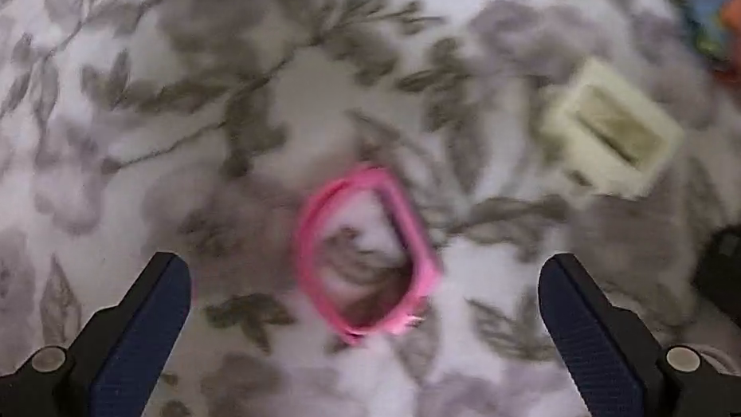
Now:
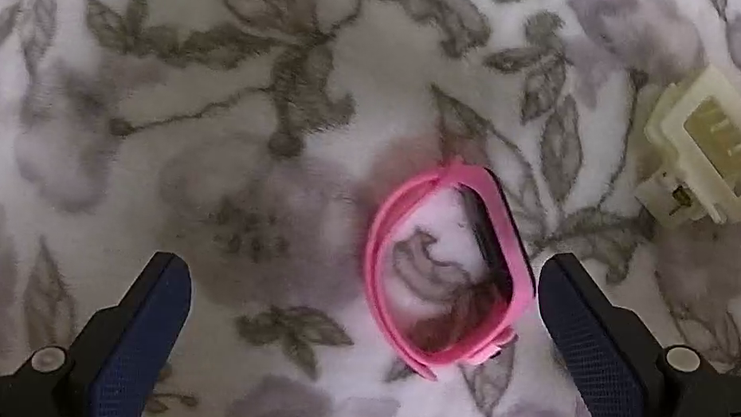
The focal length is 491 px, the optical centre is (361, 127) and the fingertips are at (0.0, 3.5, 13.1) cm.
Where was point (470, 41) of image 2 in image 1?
[381, 71]
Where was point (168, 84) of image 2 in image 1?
[147, 127]
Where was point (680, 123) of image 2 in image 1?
[571, 115]
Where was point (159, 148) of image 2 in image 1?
[142, 178]
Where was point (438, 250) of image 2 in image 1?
[362, 242]
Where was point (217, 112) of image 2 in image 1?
[184, 146]
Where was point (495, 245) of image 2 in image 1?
[405, 233]
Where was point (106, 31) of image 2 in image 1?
[97, 91]
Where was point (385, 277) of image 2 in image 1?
[318, 266]
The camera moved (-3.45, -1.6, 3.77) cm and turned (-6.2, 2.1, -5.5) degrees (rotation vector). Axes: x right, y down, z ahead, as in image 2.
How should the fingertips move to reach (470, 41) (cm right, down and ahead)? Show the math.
Same point in image 1: (381, 71)
Lens distortion: small
Corrected for the turn = (381, 71) rotated by (6.2, -2.1, 5.5) degrees = (371, 18)
Parallax in x = 371 − 470 = -99 px
Pixels from centre = 371 − 361 = 10 px
Depth = (focal length × move right − pixels from centre × move ahead) / parallax = (491 × (-3.45) − 10 × 3.77) / (-99) = (-1693.95 − 37.7) / (-99) = -1731.65 / (-99) = 17.5 cm
Right of the camera = (x − centre x) × depth / focal length = (470 − 361) × 17.5 / 491 = 3.9 cm
Down from the camera = (y − centre y) × depth / focal length = (41 − 127) × 17.5 / 491 = -3.1 cm
From the fingertips = (right, down, depth) − fingertips = (3.9, -3.1, 17.5) − (0.0, 3.5, 13.1) = (3.9, -6.6, 4.4) cm
Would closing now pinch that exact spot? no
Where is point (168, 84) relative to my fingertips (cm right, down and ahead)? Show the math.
Same point in image 1: (147, 127)
Lens distortion: too large to triangulate
Estimated depth ≈ 16.4 cm
Right of the camera ≈ -6.8 cm
Down from the camera ≈ -1.5 cm
From the fingertips = (right, down, depth) − fingertips = (-6.8, -1.5, 16.4) − (0.0, 3.5, 13.1) = (-6.8, -5.0, 3.3) cm
Would closing now pinch that exact spot? no
